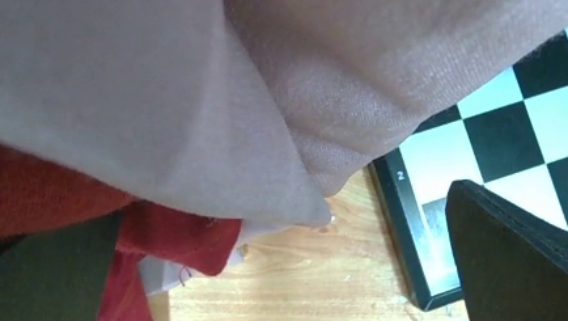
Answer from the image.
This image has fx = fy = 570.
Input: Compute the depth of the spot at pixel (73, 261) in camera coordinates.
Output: 12.0 cm, roughly.
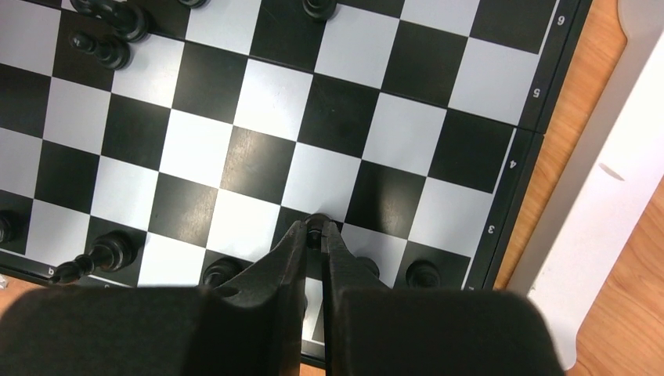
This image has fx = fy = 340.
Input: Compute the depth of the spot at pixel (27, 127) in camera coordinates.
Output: 16.9 cm, roughly.
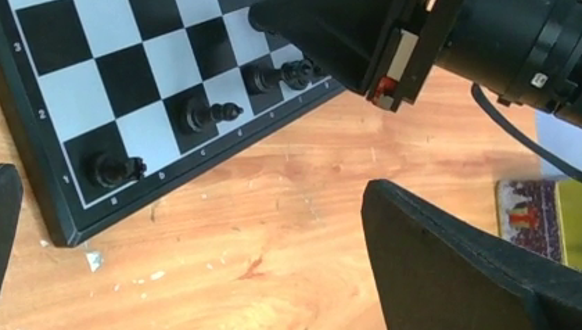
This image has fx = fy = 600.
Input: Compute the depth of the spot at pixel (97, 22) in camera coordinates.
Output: 27.8 cm, roughly.
